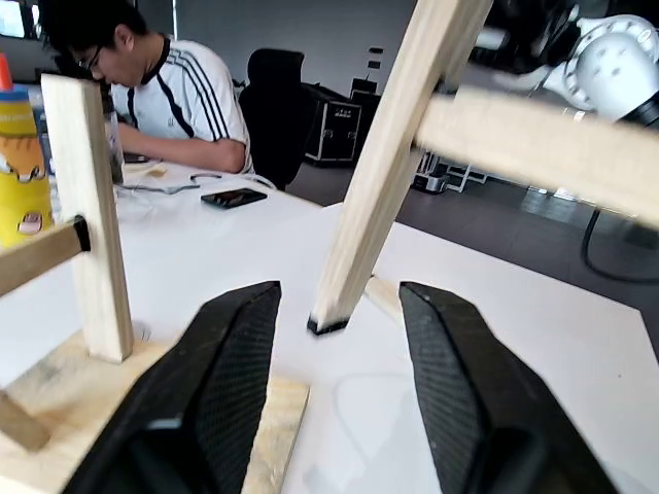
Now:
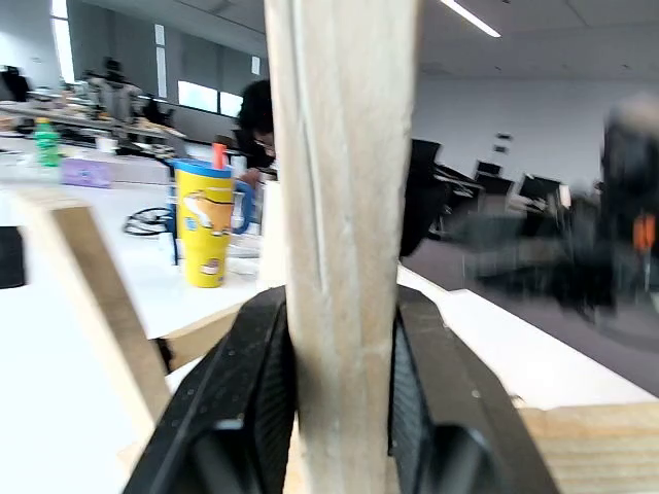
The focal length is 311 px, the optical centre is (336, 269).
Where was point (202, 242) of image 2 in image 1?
[6, 194]
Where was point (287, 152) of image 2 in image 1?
moved
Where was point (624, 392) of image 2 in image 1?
[463, 261]
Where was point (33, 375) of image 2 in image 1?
out of view
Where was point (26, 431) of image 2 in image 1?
out of view
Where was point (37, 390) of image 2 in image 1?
out of view
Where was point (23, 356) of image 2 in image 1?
out of view
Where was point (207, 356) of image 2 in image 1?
on the gripper
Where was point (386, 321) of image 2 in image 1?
moved
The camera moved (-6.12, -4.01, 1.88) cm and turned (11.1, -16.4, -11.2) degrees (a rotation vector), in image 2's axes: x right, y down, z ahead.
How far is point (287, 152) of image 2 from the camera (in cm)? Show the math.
Match in image 1: it moved, so can't triangulate
Depth ≈ 5.9 cm
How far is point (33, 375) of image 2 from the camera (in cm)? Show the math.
Match in image 1: out of view, so can't triangulate
Depth ≈ 32.6 cm
